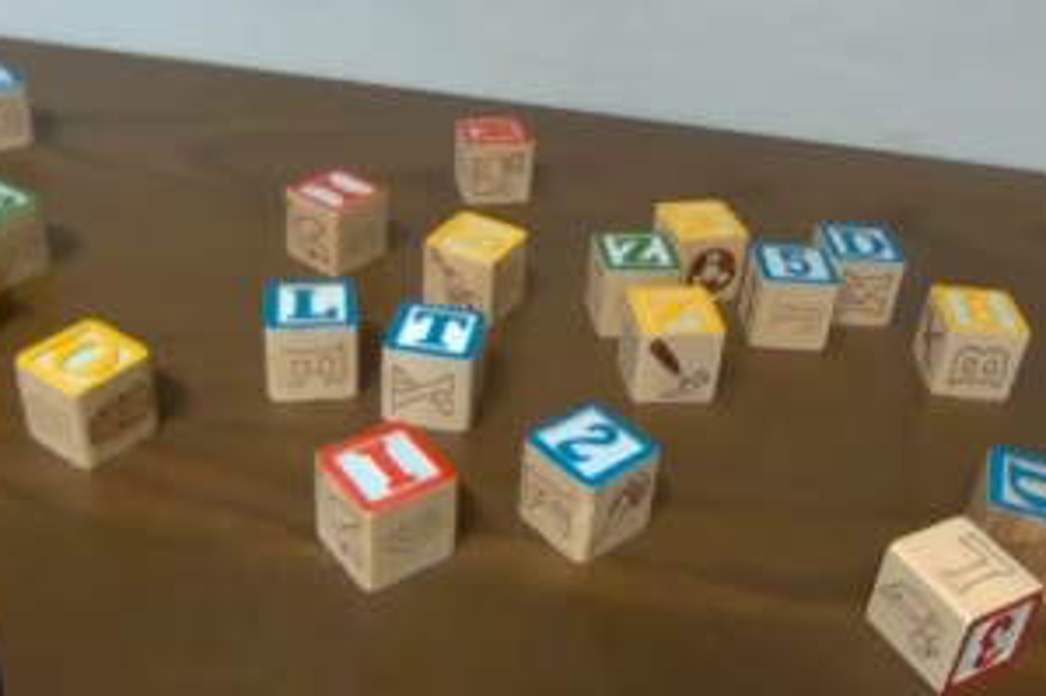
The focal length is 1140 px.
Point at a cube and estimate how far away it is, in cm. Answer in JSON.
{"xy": [953, 617], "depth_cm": 29.4}
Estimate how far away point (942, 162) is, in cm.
60.8
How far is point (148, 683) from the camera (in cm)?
28.7
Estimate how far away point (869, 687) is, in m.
0.305
